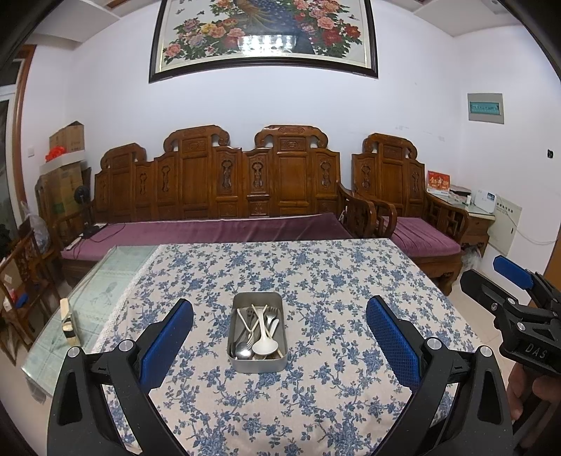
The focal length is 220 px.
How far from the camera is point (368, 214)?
3.317ft

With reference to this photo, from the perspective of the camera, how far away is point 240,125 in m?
1.38

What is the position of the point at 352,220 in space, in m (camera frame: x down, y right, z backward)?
(-0.111, 0.434, -1.237)

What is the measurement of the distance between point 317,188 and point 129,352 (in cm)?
153.8

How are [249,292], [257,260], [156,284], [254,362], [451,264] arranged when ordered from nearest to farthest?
[254,362] → [249,292] → [156,284] → [257,260] → [451,264]

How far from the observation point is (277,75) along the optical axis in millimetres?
1241

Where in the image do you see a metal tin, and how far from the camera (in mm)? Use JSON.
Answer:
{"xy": [258, 365], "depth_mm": 369}

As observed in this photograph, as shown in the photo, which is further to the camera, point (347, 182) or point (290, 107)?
point (347, 182)

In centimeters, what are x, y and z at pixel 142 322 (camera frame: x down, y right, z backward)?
(23.2, -38.1, -47.4)

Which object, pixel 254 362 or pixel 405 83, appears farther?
pixel 405 83

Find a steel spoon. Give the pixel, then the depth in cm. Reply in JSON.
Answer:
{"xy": [242, 349], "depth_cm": 43.3}

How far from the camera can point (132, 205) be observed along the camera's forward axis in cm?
144.7

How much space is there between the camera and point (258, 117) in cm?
136.8

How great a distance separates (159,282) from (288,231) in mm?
807

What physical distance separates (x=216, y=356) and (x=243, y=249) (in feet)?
1.60

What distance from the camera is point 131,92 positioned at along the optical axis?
1154mm

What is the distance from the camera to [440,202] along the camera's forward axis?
130.4 cm

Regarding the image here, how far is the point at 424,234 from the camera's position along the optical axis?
1.20 metres

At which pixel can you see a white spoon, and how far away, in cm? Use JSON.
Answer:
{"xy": [264, 342], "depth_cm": 43.1}

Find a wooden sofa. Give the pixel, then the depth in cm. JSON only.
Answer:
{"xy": [217, 182], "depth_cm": 146.3}

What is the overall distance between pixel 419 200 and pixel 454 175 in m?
0.56
